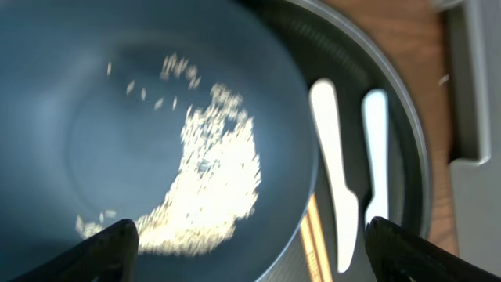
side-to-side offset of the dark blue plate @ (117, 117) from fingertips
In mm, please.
left: 91 mm
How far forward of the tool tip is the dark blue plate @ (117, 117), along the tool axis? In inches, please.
about 3.6 in
